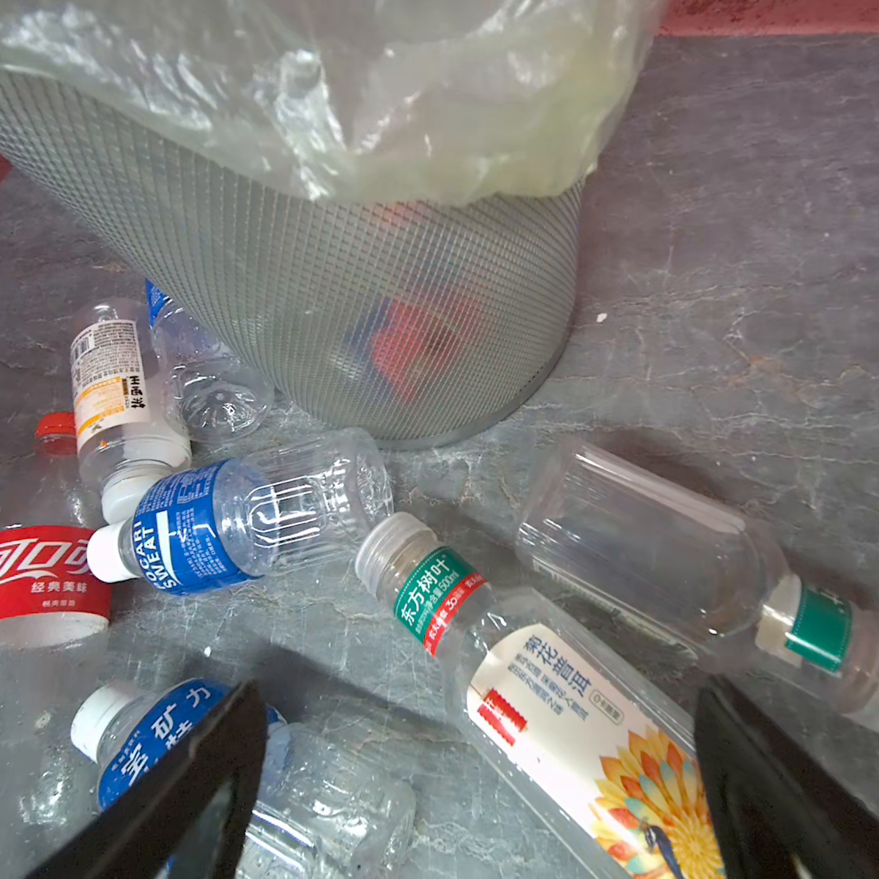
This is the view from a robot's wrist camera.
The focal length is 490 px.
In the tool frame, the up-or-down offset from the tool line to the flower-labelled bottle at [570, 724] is 83mm down.
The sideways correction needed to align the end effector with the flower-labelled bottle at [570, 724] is 37mm to the right.
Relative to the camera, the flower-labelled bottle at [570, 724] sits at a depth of 179mm.
